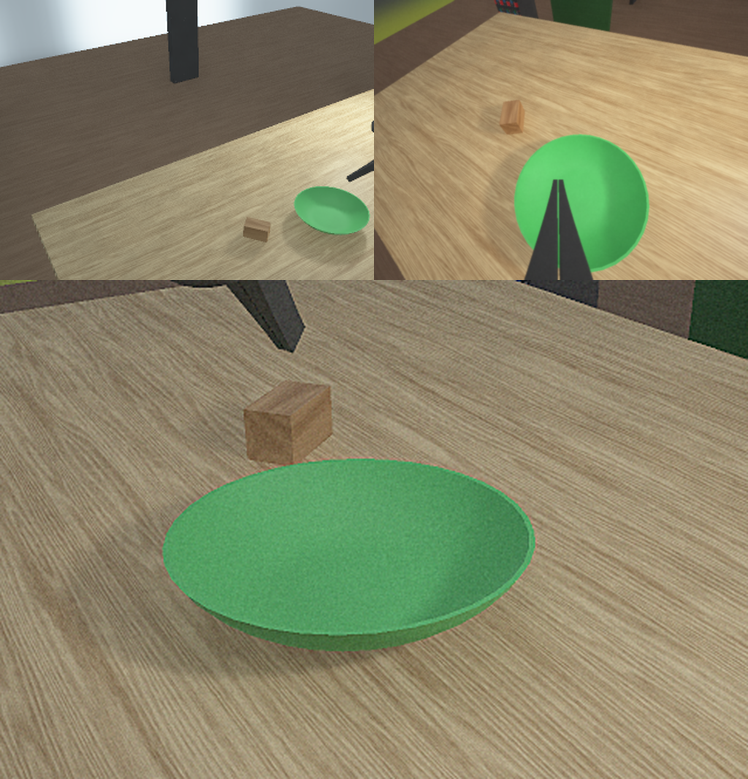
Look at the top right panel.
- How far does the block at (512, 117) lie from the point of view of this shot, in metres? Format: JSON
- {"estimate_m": 0.329}
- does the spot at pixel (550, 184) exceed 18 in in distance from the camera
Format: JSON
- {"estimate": false}
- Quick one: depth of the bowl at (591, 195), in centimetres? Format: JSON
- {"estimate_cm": 26.4}
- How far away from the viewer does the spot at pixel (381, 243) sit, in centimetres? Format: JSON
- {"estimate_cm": 112.4}
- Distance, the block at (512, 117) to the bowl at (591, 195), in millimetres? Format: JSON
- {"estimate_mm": 210}
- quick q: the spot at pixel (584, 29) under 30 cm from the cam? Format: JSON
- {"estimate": false}
